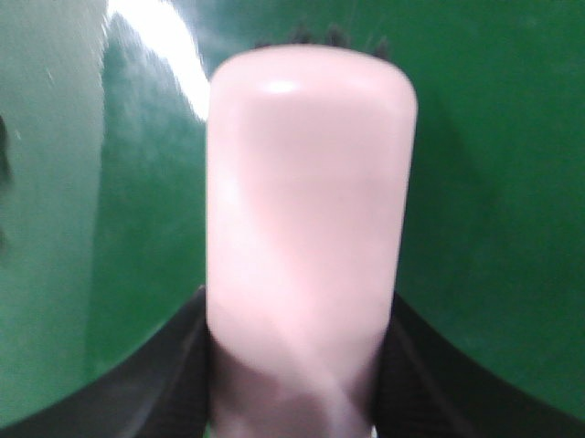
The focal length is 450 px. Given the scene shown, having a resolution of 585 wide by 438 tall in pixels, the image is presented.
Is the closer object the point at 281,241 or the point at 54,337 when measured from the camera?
the point at 281,241

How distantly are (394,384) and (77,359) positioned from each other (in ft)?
0.634

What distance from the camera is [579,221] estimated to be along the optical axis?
0.652 feet

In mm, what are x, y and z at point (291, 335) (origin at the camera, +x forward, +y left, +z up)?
(94, 0, -28)

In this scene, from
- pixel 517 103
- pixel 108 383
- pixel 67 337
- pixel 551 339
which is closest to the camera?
pixel 108 383

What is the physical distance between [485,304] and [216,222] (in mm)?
163

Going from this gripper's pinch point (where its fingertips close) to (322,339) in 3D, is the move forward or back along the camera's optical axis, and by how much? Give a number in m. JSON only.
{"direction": "back", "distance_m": 0.025}

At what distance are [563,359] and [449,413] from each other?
0.594 feet

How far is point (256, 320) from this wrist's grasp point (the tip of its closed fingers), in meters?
0.028

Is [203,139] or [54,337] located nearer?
[203,139]

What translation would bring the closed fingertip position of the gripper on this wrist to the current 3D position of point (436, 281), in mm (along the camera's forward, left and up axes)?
(90, -67, -6)

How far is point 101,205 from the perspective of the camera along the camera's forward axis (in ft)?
0.703

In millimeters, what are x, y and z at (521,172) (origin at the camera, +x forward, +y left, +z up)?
(196, -99, 13)

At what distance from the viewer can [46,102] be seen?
0.671 ft

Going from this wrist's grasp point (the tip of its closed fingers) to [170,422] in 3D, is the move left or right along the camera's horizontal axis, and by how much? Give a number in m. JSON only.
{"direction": "left", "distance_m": 0.022}

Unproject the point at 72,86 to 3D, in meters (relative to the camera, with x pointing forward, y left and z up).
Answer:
(0.202, 0.097, 0.052)

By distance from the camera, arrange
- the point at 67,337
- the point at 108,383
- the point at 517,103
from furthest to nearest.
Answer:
1. the point at 67,337
2. the point at 517,103
3. the point at 108,383

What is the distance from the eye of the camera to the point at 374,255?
9.5cm

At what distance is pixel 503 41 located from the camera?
0.606 ft

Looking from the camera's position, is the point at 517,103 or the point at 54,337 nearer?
the point at 517,103

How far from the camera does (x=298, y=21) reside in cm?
18.9

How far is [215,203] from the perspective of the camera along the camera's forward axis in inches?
3.70

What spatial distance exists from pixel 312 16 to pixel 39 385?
0.755 feet

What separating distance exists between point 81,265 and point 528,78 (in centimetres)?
21.9

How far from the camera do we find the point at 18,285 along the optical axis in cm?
22.7

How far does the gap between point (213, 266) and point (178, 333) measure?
0.015 meters

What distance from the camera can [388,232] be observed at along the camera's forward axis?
96 mm
